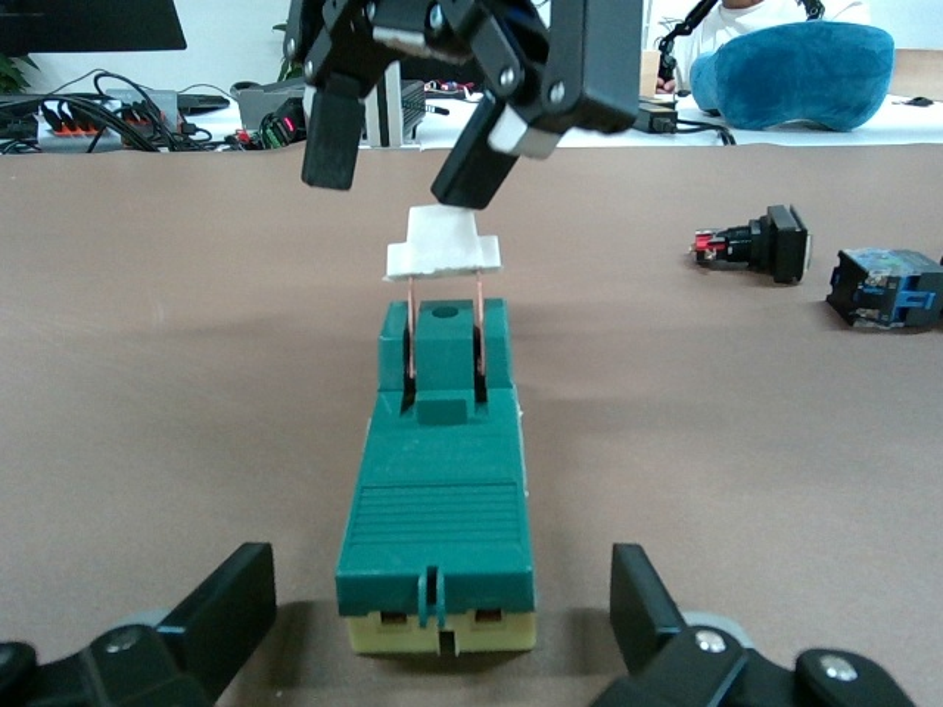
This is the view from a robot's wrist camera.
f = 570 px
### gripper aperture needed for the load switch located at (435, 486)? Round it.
about 4 cm

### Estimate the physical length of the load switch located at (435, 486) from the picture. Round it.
about 10 cm

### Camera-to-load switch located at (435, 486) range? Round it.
about 14 cm

